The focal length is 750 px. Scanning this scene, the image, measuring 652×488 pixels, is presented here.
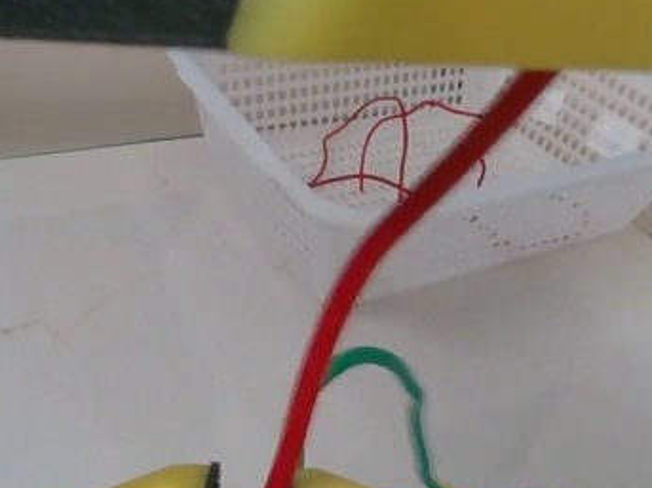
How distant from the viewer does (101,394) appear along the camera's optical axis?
15.90 inches

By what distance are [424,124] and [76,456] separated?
1.455ft

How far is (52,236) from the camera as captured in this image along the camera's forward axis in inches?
19.76

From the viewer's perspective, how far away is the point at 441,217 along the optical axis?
0.423 meters

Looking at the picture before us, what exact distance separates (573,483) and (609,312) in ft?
0.513

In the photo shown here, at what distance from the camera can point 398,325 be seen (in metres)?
0.486

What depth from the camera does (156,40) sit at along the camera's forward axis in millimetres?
40

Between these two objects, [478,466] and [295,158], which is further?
[295,158]

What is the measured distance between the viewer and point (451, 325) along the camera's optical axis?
0.495m

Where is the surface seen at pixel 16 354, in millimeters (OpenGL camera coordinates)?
(-179, -64, -415)

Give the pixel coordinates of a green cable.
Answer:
[413,416]

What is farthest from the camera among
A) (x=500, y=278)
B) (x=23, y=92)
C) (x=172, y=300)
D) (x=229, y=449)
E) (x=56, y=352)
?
(x=23, y=92)

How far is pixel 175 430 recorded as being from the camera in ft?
1.289

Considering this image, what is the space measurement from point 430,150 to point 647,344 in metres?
0.238

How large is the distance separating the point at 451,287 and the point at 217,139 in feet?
0.664

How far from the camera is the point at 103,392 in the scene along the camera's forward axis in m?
0.404

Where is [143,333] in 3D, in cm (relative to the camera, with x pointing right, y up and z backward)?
(-11.1, -5.4, -44.4)

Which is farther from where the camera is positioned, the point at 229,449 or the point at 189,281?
the point at 189,281
